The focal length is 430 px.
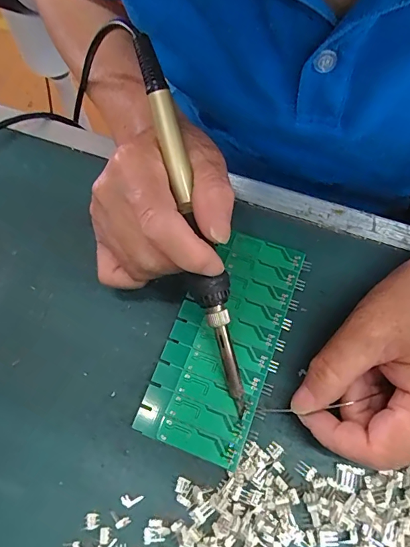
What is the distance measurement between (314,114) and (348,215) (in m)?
0.073

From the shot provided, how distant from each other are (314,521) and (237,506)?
0.136 feet

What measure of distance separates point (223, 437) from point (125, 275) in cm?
11.0

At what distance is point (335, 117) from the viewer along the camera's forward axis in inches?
10.54

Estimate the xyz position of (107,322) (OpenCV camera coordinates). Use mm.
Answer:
(-64, 32, 283)

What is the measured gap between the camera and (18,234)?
0.311 meters

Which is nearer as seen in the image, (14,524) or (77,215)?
(14,524)

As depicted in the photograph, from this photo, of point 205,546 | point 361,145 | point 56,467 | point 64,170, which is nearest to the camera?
point 205,546

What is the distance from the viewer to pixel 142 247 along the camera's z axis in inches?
8.90

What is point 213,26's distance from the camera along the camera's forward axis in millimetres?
256

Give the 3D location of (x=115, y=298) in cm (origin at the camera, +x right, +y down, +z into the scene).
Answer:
(-6.1, 1.7, 28.9)

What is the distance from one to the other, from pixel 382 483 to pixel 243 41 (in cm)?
26.3

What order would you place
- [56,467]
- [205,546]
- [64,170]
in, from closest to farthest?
[205,546] < [56,467] < [64,170]

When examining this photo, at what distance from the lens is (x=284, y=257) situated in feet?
0.929

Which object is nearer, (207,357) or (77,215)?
(207,357)

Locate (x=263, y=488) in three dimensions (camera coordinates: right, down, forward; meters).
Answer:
(0.032, 0.118, 0.236)

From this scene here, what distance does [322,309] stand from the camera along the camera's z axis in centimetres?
27.8

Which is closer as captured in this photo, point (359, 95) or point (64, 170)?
point (359, 95)

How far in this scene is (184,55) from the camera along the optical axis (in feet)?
0.924

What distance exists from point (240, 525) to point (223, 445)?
4.0 centimetres

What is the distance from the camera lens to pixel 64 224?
312 mm

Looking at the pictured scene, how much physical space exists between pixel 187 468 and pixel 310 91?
23.4 centimetres

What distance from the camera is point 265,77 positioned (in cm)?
26.5
